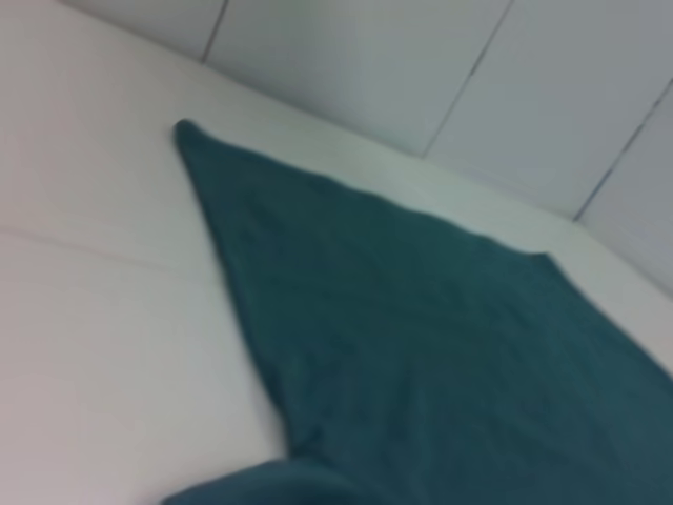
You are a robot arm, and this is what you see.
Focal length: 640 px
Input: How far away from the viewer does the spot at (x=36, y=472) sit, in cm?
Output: 23.6
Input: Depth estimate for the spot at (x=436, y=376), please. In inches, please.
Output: 17.2
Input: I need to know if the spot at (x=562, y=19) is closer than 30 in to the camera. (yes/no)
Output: no
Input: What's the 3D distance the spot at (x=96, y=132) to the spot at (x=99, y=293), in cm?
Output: 23.2
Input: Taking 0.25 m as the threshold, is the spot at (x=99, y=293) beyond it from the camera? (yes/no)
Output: yes
